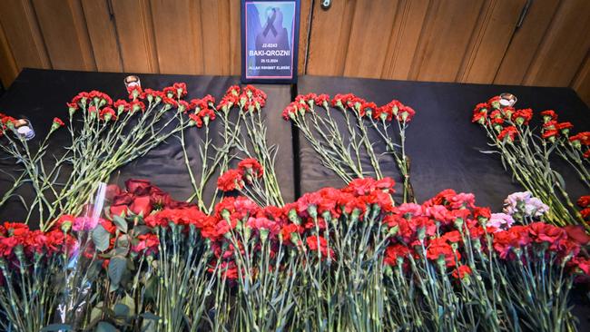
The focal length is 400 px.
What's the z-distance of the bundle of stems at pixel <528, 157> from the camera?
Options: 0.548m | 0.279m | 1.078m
1.078m
